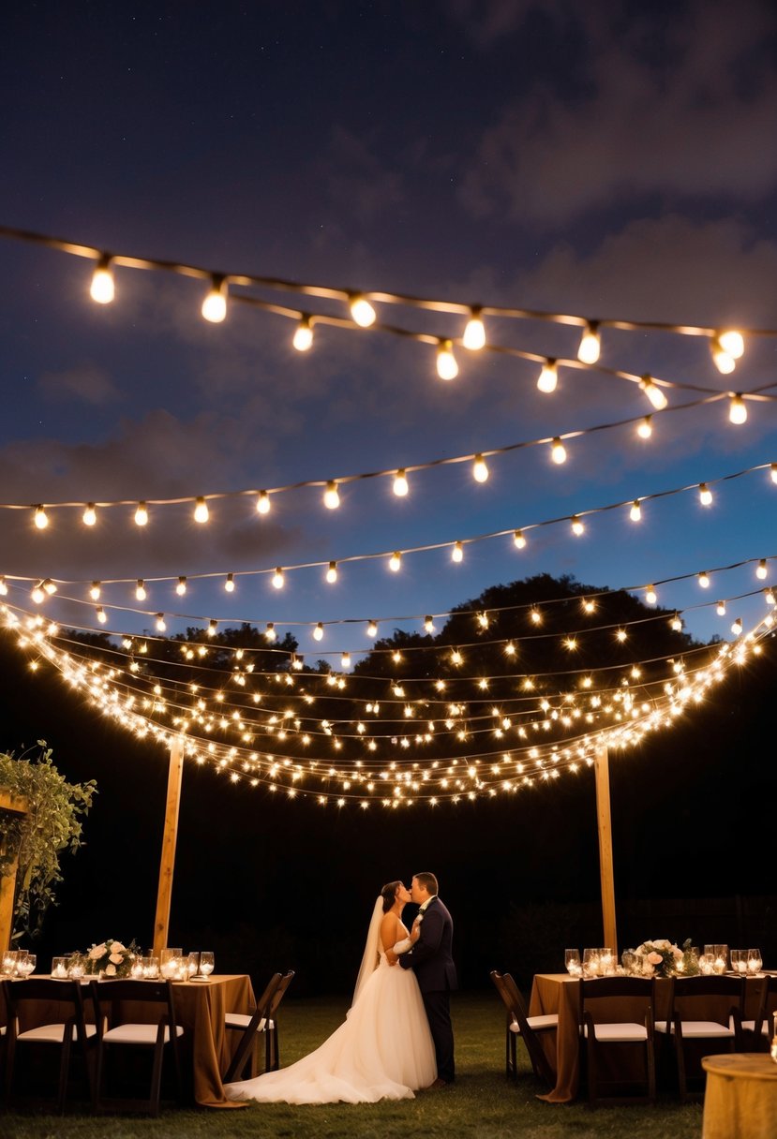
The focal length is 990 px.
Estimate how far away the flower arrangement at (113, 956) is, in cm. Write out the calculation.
Endpoints: (85, 958), (135, 958)
Actual span ≈ 32.3 cm
Span in the image = 135 - 85 = 50 px
Depth = focal length × actual span / span in the image = 990 × 32.3 / 50 = 639.5 cm
